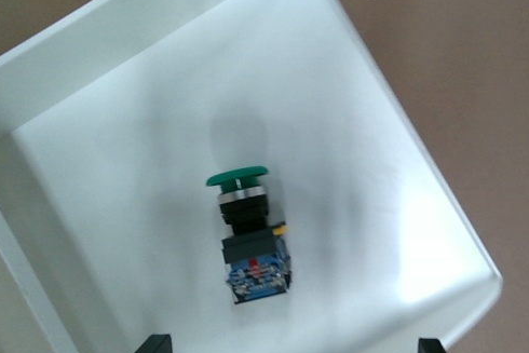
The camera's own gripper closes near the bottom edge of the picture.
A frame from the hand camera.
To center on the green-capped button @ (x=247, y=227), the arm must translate left.
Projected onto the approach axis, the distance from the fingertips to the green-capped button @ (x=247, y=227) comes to 4 in.
